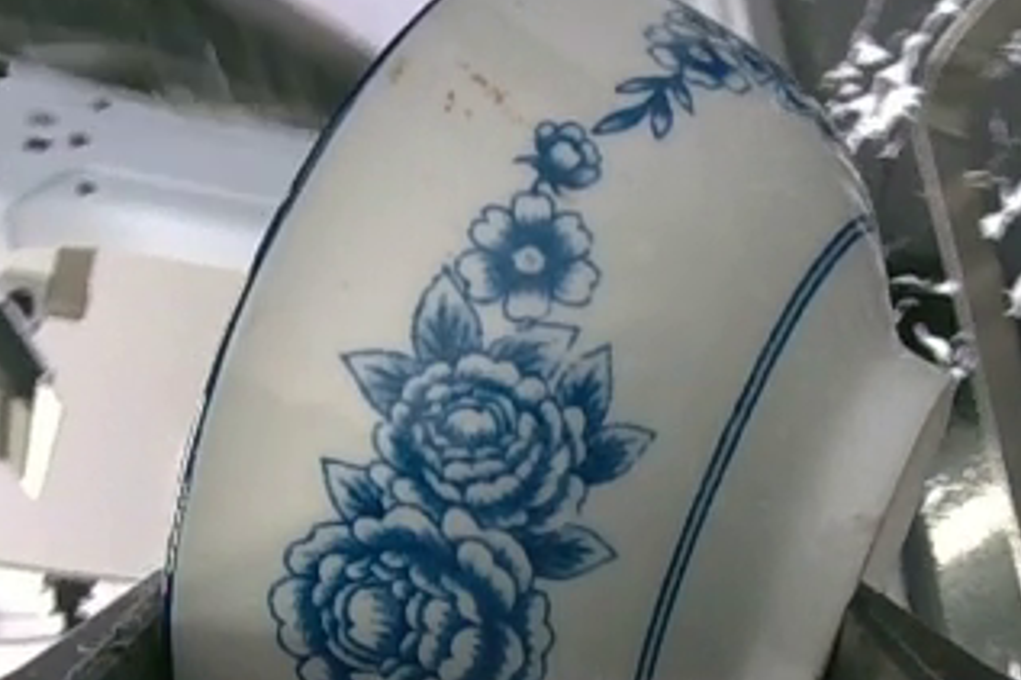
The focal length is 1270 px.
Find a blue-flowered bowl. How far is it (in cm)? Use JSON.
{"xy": [565, 430], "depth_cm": 11.6}
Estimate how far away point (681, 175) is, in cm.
12.5
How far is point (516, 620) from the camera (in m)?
0.12
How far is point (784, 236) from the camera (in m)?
0.13
